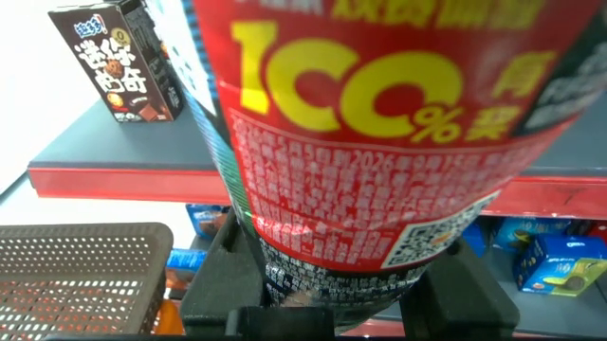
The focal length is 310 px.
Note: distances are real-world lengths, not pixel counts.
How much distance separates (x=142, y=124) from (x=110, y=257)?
0.567 feet

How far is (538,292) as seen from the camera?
54.0 cm

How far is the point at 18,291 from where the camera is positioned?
406mm

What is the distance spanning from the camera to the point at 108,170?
0.365 metres

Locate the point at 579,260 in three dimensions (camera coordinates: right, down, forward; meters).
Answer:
(0.438, 0.137, 0.487)

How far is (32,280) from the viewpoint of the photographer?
1.357ft

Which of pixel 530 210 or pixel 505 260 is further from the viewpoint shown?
pixel 505 260

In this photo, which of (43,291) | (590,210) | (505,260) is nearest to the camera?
(590,210)

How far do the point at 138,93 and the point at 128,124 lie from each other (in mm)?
53

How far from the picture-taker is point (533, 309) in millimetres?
533

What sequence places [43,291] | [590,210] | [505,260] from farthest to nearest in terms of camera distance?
[505,260] → [43,291] → [590,210]

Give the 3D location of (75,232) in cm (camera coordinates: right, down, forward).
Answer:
(-27.9, 7.1, 37.5)

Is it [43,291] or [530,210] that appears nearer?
[530,210]

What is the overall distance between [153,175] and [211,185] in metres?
0.072

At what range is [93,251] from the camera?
1.264 ft

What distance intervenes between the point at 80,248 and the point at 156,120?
0.186 meters

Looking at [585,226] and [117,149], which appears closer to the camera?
[117,149]

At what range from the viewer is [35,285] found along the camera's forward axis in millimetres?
409

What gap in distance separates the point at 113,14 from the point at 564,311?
0.795 metres

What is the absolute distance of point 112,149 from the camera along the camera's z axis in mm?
377

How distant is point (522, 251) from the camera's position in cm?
56.9

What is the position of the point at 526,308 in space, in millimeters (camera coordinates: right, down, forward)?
(390, 233, 535)

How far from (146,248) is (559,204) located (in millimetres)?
439
